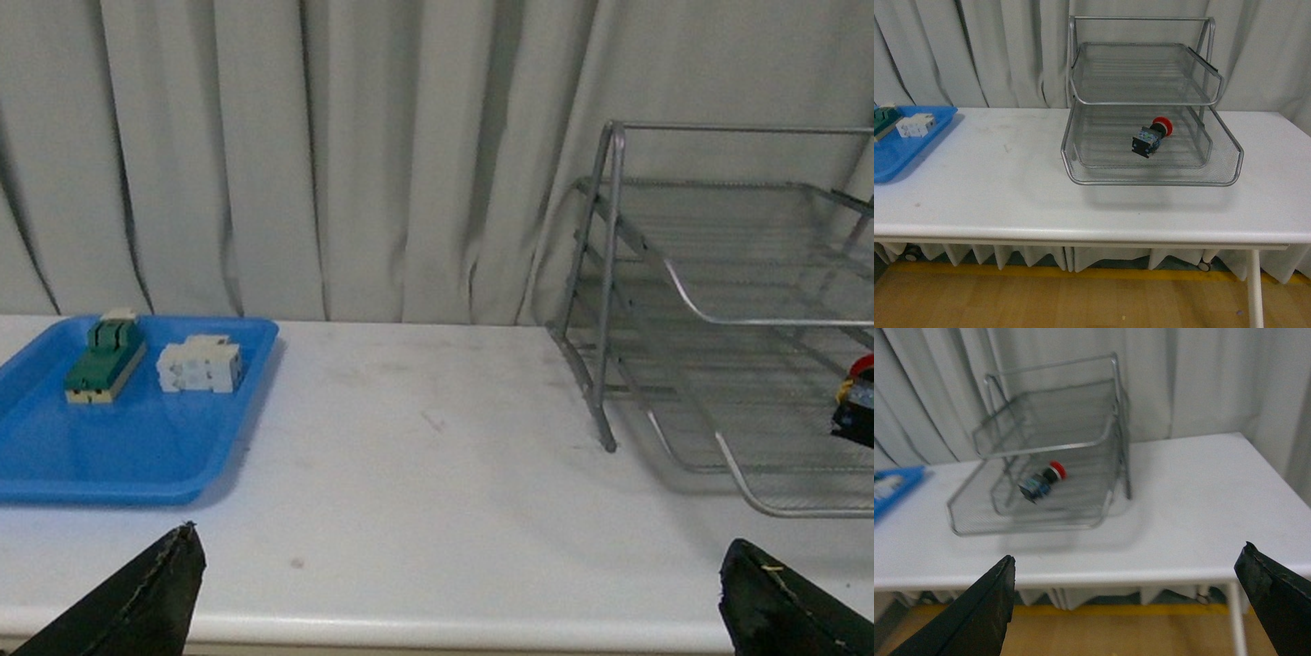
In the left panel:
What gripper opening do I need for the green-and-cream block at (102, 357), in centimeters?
5.5
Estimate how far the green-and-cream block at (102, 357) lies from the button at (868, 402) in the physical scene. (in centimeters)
65.9
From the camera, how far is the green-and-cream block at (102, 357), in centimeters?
66.0
